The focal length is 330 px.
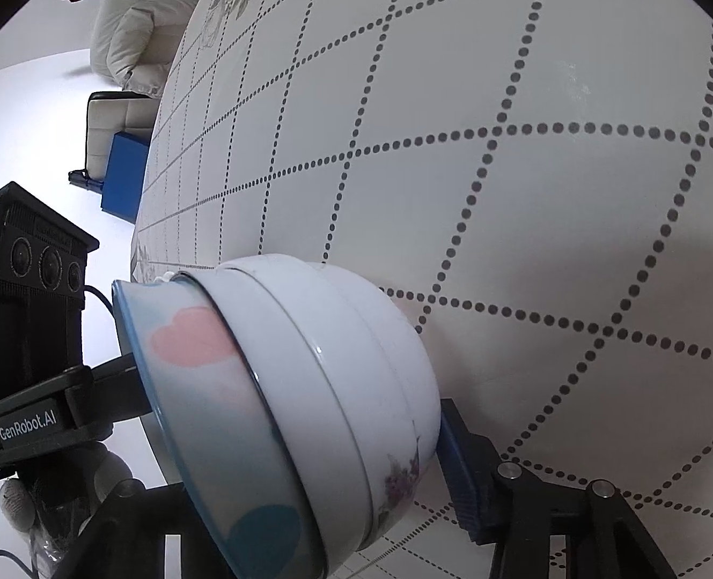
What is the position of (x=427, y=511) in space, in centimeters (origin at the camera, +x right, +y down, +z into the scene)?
(3.2, 9.9, 12.2)

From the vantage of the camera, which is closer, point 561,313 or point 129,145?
point 561,313

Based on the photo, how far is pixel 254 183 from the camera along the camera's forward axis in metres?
0.162

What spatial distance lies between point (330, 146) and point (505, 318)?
0.282 ft

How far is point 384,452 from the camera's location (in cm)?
7.6

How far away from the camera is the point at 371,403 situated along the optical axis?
0.255 feet

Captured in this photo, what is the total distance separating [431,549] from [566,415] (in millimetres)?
111

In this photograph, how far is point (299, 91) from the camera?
12.2 cm

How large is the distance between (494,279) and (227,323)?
6.8 cm

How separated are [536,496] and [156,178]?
0.420m

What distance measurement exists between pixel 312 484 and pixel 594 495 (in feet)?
0.241

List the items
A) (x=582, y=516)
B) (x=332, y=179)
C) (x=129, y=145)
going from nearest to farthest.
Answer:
(x=582, y=516) < (x=332, y=179) < (x=129, y=145)

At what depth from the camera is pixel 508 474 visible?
2.78 inches

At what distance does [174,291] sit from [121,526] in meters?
0.061

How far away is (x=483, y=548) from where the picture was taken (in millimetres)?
101

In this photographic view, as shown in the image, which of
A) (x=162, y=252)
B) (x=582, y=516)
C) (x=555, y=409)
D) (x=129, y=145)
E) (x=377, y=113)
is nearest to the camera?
(x=582, y=516)

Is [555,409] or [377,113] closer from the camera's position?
[555,409]

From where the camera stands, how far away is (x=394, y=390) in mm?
84

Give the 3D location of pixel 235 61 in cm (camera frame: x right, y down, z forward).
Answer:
(-7.2, -13.9, 15.5)

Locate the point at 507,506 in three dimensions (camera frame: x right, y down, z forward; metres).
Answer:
(0.037, 0.052, 0.062)

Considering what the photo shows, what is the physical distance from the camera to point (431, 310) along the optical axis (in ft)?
0.333

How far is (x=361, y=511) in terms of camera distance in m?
0.071

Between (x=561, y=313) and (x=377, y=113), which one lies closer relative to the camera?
(x=561, y=313)
